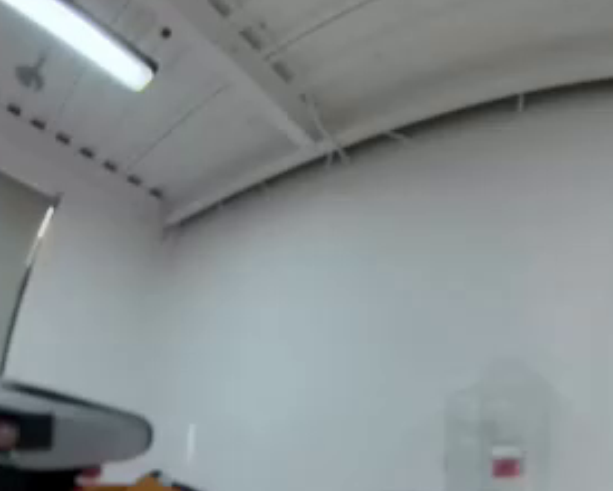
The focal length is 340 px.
Out of the spot at x=112, y=268 and the spot at x=322, y=378, which one is the farther away?
the spot at x=112, y=268

Which of the spot at x=589, y=297 and the spot at x=498, y=108 is at the greater distance from the camera?
the spot at x=498, y=108

Depth estimate for the spot at x=297, y=313, please. Use centimeters. A rough figure will do. Don't use digits.
one hundred eighty-one centimetres

What distance separates the spot at x=221, y=335 from the camera in centimeters? A rough figure will do. Don't use digits.
two hundred twenty-four centimetres

Depth reading at the spot at x=273, y=248 in centimeters? A rough figure will do. Don't use digits.
two hundred twenty-six centimetres

What's the straight distance from the spot at x=589, y=297 over to the spot at x=297, y=313 in centimeters? A rough figure will do. Don't use digits.
one hundred forty centimetres

